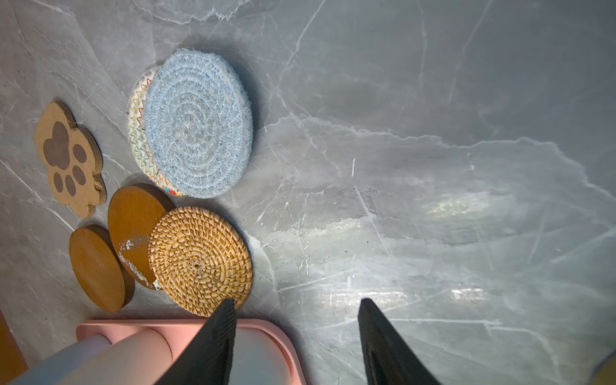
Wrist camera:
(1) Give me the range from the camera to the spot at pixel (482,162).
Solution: 12.1 centimetres
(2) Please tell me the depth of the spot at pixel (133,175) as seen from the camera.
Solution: 22.9 centimetres
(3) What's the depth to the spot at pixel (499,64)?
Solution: 11.1 centimetres
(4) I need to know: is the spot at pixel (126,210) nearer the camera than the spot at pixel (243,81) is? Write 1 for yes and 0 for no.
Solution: 0
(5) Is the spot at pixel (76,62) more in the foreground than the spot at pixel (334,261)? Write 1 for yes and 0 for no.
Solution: 0
